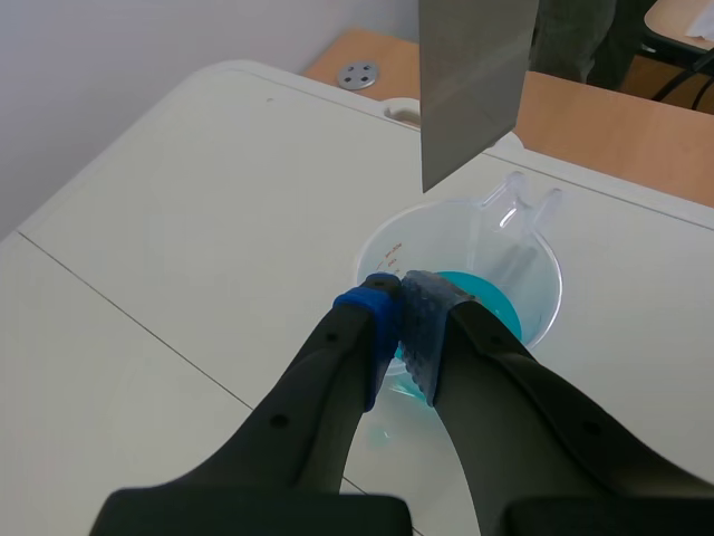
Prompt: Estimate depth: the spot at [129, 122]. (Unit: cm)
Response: 58.2 cm

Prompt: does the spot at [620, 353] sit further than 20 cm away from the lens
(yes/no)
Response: yes

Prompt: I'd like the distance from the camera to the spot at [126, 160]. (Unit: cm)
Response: 41.5 cm

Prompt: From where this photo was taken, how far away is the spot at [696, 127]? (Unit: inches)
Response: 23.2 in

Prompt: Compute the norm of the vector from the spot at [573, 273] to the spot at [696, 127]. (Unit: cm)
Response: 48.4 cm

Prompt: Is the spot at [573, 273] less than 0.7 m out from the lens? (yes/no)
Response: yes

